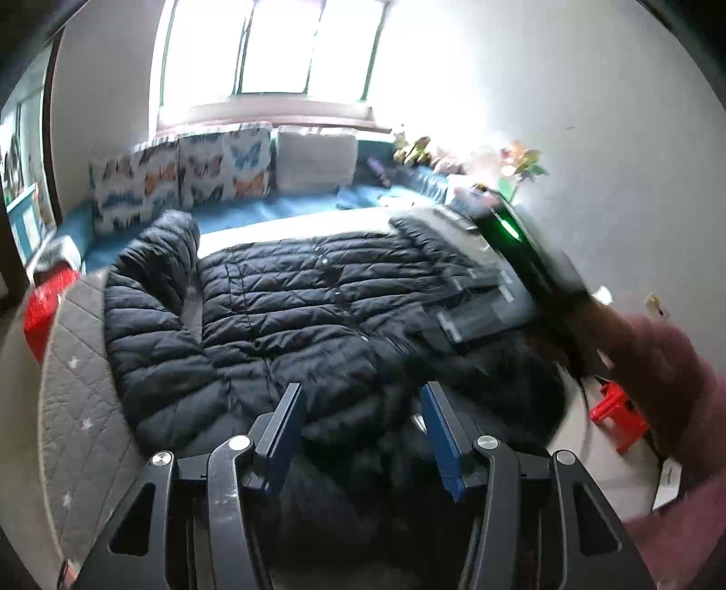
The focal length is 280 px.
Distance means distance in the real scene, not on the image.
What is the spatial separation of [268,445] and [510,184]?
6.747ft

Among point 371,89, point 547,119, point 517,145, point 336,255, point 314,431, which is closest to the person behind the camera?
point 314,431

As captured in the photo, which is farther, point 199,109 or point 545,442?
point 199,109

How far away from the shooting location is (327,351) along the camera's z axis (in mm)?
326

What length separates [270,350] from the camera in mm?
315

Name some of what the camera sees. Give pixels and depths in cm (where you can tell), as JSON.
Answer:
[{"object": "red stool", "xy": [617, 413]}, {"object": "red box", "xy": [43, 304]}, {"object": "white cushion", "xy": [315, 156], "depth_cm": 170.4}, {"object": "grey quilted mat", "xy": [76, 390]}, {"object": "large black quilted puffer jacket", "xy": [282, 312], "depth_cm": 36.4}, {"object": "pink sleeve", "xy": [671, 376]}]

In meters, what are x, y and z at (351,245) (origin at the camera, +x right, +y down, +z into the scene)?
(-0.018, -0.131, 0.530)

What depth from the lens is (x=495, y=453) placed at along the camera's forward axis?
0.067 m

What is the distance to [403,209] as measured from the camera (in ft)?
2.692

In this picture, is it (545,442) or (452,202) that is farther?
(452,202)

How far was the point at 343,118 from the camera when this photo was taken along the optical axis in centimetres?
231.8

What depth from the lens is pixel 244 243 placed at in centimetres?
47.9

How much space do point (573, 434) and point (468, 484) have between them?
0.393m

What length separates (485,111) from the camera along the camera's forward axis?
4.990 feet

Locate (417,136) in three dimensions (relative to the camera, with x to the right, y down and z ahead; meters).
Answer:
(0.487, -1.534, 2.038)

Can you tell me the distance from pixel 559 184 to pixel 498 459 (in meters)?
1.916

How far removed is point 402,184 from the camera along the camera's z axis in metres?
2.145

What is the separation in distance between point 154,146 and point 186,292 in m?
1.520
